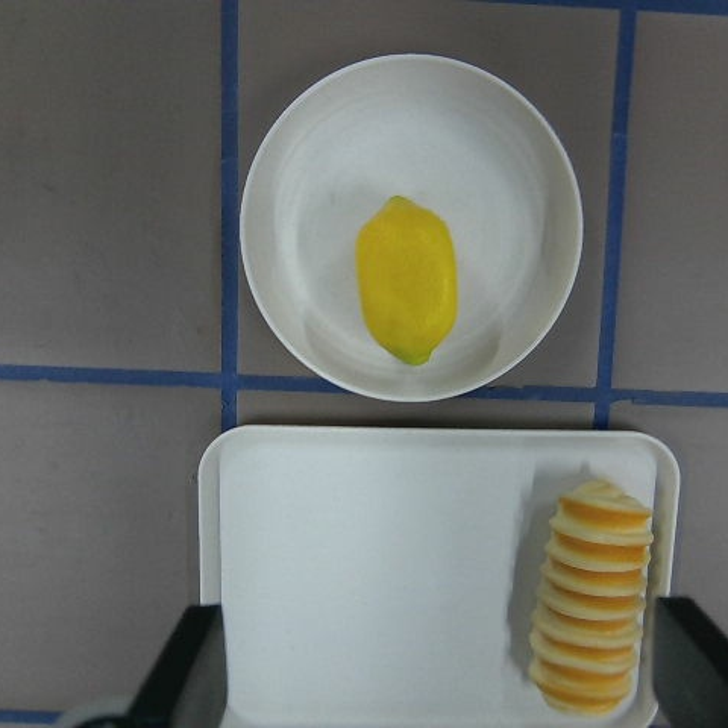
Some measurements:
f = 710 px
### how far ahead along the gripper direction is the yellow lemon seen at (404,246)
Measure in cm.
Still 23.2 centimeters.

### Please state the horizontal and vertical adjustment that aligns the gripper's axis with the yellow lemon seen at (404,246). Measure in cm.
Move 0.1 centimeters to the left and 9.6 centimeters up.

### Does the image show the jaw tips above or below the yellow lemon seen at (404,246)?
In the image, the jaw tips are below the yellow lemon seen at (404,246).

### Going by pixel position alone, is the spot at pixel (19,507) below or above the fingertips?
In the picture, the spot at pixel (19,507) is above the fingertips.

